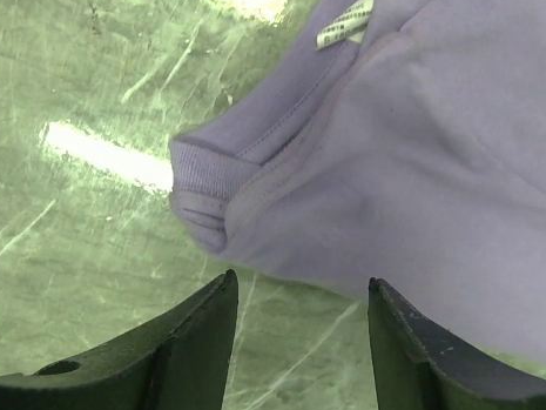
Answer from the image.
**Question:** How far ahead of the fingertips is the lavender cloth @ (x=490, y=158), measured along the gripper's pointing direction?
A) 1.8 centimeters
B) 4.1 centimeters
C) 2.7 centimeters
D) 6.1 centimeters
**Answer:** D

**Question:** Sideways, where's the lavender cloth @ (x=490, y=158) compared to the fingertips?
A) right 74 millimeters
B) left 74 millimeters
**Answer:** A

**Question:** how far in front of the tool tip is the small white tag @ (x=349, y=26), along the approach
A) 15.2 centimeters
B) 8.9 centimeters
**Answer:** B

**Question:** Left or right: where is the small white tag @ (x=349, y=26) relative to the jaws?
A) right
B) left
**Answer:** A

